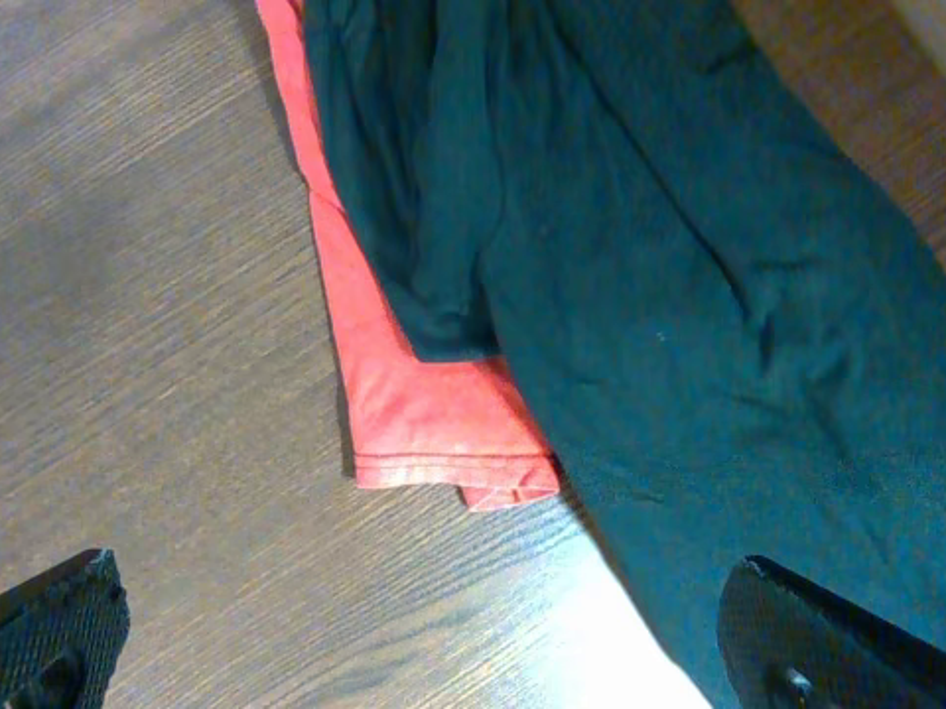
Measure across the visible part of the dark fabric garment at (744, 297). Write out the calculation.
Physical size ≈ 19.9 cm
Edge pixels: (558, 453), (878, 187)
Size in pixels = √((878 - 558)² + (453 - 187)²) = 416 px
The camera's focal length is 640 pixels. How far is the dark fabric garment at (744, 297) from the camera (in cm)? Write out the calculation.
Depth = focal length × physical size / size in pixels = 640 × 19.9 / 416 = 30.6 cm
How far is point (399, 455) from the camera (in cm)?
29.9
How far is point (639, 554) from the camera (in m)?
0.296
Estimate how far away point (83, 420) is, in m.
0.302
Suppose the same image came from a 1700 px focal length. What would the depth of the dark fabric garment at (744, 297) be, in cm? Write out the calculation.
Depth = focal length × physical size / size in pixels = 1700 × 19.9 / 416 = 81.3 cm
